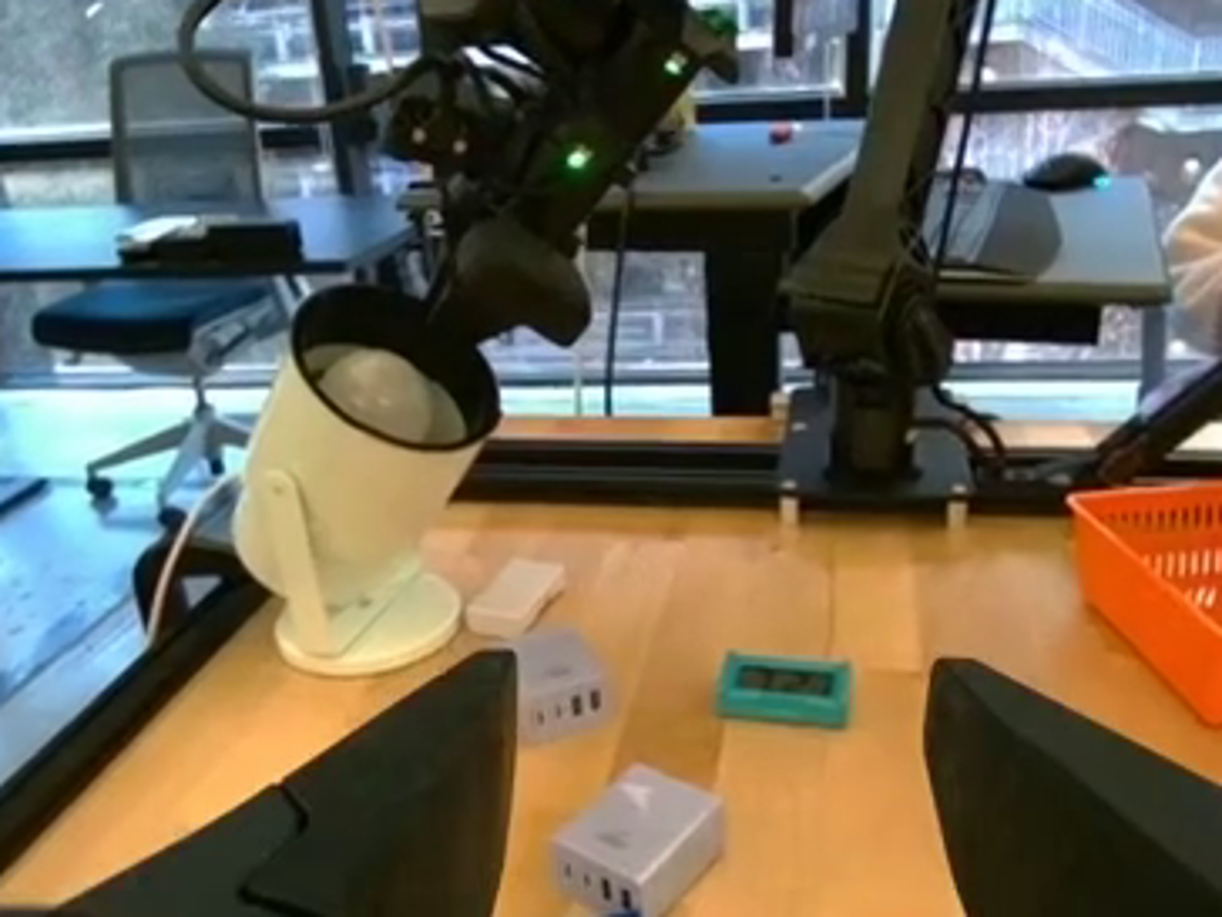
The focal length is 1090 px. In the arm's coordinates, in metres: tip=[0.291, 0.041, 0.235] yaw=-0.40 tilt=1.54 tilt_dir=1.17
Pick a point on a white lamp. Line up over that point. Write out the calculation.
White lamp: pixel (367, 485)
Where the gripper would land: below the image
Gap right in the image ≈ -0.131 m
Gap up in the image ≈ 0.385 m
Image right, in the arm's axes = (cos(yaw), sin(yaw)) = (cos(-0.40), sin(-0.40)) = (0.921, -0.389)
Image up, in the arm's axes = (-sin(yaw), cos(yaw)) = (0.389, 0.921)
Move = gap right × image right + gap up × image up = -0.131 × (0.921, -0.389) + 0.385 × (0.389, 0.921) = (0.029, 0.406) m
New position = tip + move = (0.291, 0.041) + (0.029, 0.406) = (0.320, 0.447) m
Length of the move = √(0.029² + 0.406²) = 0.407 m
Lined up already (within 0.02 m)? 0.407 ≥ 0.02, so no
